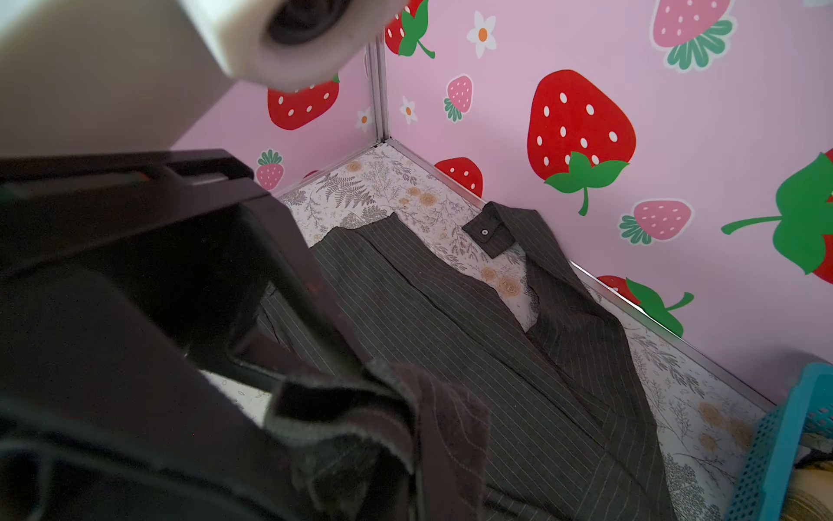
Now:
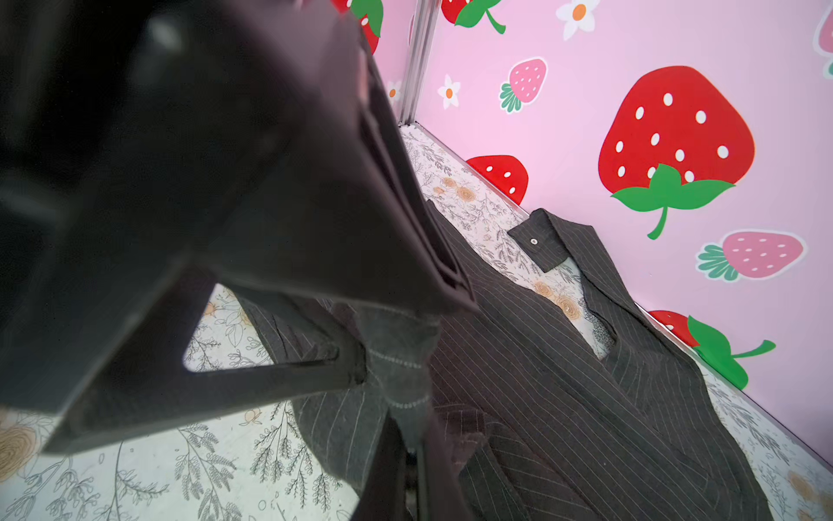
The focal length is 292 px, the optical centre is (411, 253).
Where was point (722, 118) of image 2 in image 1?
[605, 109]
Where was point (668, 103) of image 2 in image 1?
[564, 101]
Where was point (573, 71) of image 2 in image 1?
[491, 82]
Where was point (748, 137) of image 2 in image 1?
[627, 122]
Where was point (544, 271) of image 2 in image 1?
[492, 257]
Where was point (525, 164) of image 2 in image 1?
[476, 163]
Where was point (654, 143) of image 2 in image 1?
[563, 135]
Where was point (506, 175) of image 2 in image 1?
[465, 173]
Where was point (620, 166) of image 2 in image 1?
[544, 156]
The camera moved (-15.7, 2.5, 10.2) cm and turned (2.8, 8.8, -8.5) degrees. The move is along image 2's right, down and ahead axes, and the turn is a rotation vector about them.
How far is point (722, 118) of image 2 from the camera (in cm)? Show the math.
Same point in image 1: (605, 109)
Lens distortion: small, but non-square pixels can throw off triangulation
Depth by eye ≈ 36.9 cm
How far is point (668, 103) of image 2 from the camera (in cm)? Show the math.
Same point in image 1: (564, 101)
Lens distortion: small, but non-square pixels can throw off triangulation
Depth by eye ≈ 40.0 cm
